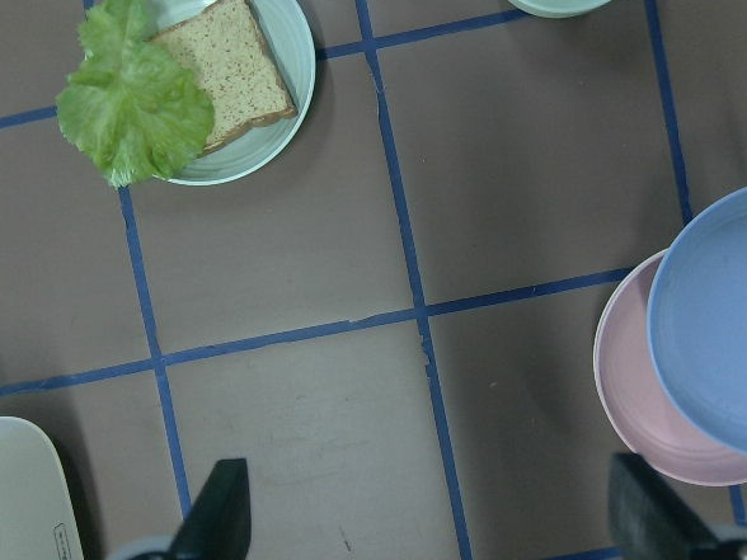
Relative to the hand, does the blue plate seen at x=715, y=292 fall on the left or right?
Pretty sure it's right.

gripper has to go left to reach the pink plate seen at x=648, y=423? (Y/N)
N.

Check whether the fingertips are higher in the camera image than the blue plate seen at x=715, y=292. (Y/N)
N.

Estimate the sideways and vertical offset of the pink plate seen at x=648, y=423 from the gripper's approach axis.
You'd move 21.7 cm to the right and 12.5 cm down.

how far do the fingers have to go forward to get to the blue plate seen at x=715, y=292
Roughly 34.6 cm ahead of the tips.

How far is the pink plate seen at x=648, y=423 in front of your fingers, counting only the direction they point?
33.7 cm more.

